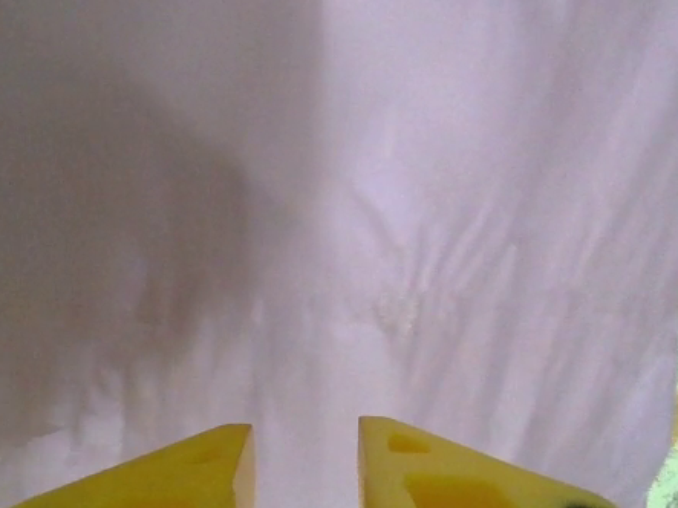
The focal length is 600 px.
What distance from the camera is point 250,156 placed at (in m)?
0.10

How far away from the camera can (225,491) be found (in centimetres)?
7.3

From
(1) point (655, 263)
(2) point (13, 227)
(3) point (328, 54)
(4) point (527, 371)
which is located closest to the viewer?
(2) point (13, 227)

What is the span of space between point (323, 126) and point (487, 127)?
0.04 m

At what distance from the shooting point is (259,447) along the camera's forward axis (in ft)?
0.42

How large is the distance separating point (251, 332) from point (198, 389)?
0.01 meters

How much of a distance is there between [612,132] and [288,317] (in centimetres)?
10.6

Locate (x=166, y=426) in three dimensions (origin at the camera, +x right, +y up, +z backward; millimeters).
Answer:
(-33, -32, -111)

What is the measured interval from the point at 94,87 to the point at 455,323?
10.7 centimetres

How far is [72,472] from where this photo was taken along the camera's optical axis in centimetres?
10.2

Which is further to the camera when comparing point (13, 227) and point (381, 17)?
point (381, 17)

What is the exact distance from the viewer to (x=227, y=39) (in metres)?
0.09

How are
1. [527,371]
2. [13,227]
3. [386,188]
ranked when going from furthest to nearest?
[527,371] → [386,188] → [13,227]

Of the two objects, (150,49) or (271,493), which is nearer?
(150,49)

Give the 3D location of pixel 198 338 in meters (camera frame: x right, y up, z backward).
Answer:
(-0.026, -0.015, -0.108)

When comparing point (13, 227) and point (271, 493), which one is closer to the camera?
point (13, 227)

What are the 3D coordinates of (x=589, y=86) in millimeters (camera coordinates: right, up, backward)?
(62, 42, -151)

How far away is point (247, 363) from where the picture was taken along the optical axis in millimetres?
117

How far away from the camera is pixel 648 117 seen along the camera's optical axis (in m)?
0.17

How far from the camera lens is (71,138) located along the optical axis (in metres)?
0.08

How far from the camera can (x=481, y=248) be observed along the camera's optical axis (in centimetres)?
15.0

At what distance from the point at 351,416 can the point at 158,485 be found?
0.253 ft

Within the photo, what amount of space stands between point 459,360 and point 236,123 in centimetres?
9.7
